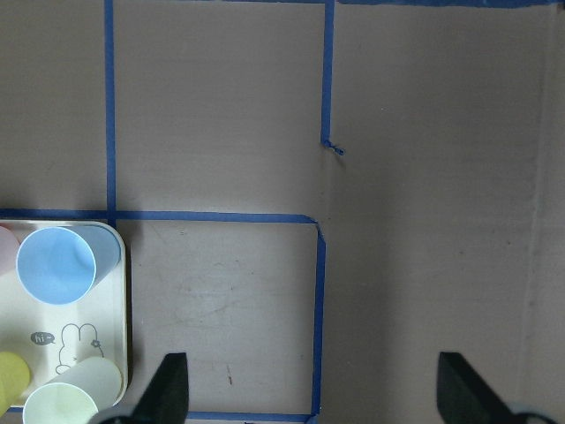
Can you tell me the distance from the gripper's fingers to the white cup @ (86, 389)? I need it in m. Answer: 0.347
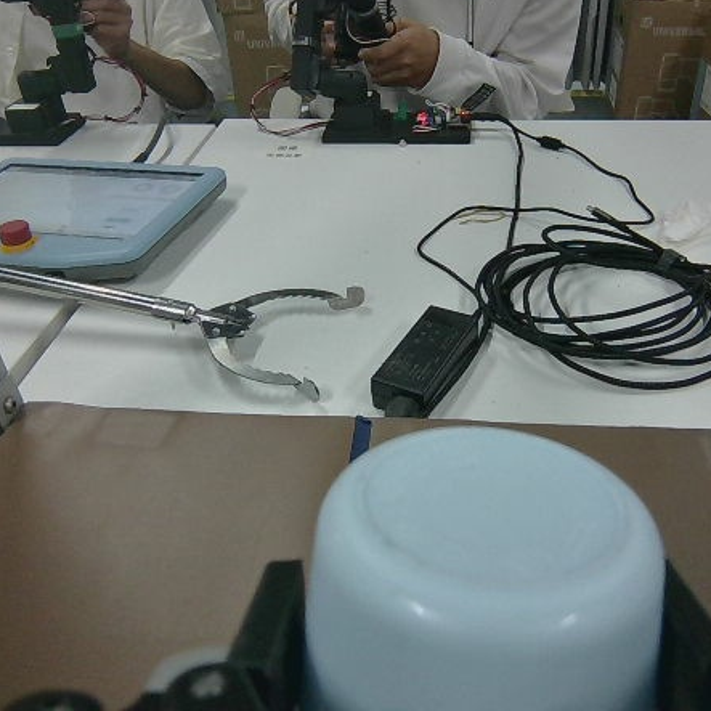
Can you tell me the distance from the gripper's fingers to the white cup? I need it in m. Answer: 0.045
